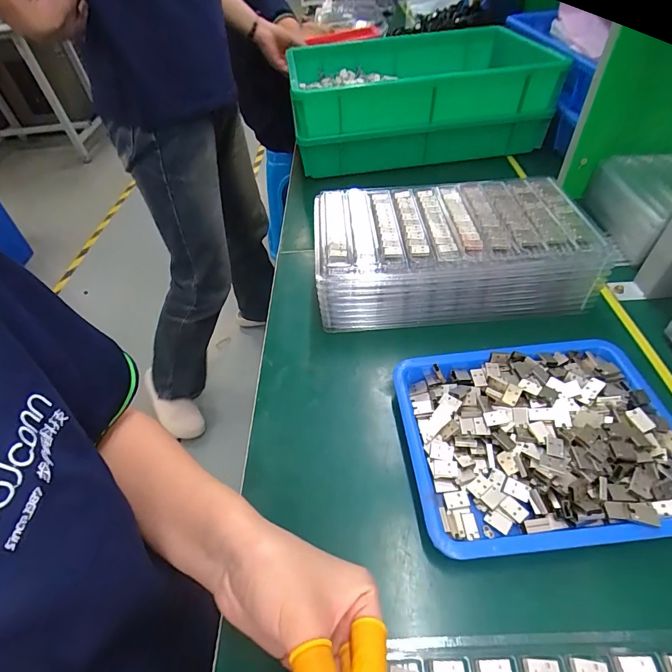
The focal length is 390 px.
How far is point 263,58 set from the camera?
1.028 m

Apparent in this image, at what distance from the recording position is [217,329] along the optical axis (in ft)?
4.835

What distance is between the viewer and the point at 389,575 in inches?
11.24

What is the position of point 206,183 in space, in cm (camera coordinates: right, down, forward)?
(-28.7, -33.7, 87.1)

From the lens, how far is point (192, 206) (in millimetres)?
860

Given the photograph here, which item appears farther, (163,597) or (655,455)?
(655,455)

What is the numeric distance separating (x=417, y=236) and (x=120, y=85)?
0.632 m

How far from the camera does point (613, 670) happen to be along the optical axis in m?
0.235

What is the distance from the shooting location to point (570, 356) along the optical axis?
1.205ft

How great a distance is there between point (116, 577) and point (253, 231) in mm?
1071

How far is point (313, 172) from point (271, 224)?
112.3 cm

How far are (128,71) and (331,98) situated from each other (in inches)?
14.32

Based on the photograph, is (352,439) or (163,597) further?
(352,439)

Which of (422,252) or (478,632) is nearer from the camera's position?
(478,632)

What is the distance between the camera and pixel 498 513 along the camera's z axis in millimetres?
298

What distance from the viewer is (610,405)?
32.4 centimetres

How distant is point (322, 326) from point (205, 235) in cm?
57.3

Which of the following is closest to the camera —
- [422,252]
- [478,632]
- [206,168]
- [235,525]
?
[235,525]

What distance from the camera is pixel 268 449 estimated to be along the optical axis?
35.0 centimetres

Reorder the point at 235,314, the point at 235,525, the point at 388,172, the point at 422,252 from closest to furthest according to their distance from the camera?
the point at 235,525 → the point at 422,252 → the point at 388,172 → the point at 235,314

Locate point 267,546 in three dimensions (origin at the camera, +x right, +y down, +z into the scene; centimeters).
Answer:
(-3.8, 11.6, 21.7)

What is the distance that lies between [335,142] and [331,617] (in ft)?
2.109

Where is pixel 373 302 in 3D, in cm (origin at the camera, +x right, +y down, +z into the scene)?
(3.9, -3.5, 41.9)
